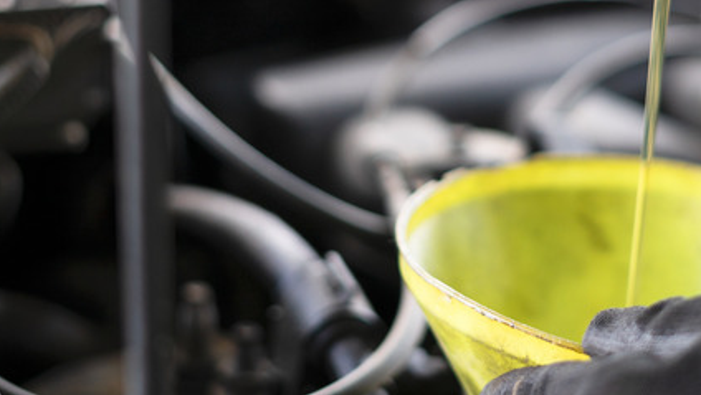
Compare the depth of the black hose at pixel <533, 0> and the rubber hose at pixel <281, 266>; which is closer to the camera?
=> I'd say the rubber hose.
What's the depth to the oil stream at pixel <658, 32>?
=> It's roughly 48.0cm from the lens.
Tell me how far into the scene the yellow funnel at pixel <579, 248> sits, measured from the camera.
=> Estimated at 52.7cm.
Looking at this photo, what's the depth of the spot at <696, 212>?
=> It's roughly 51.5cm from the lens.
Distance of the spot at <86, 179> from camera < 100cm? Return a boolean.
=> True
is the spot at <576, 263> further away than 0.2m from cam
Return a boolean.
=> True
